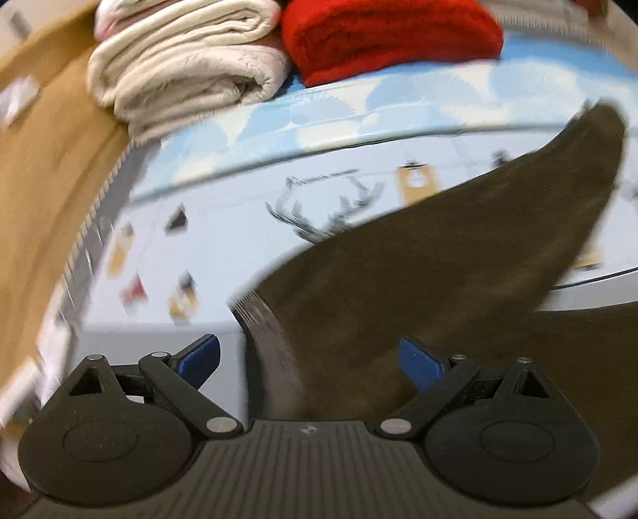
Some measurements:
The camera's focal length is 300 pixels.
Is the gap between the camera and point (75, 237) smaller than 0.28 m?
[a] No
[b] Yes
a
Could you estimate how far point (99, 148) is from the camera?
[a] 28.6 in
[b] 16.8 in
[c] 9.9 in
a
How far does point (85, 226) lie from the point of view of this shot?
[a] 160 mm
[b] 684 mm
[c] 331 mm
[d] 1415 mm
b
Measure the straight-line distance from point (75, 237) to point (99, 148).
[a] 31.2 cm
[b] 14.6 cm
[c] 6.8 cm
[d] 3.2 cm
a
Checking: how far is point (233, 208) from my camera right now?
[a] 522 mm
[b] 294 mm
a
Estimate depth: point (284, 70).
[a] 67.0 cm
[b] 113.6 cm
a
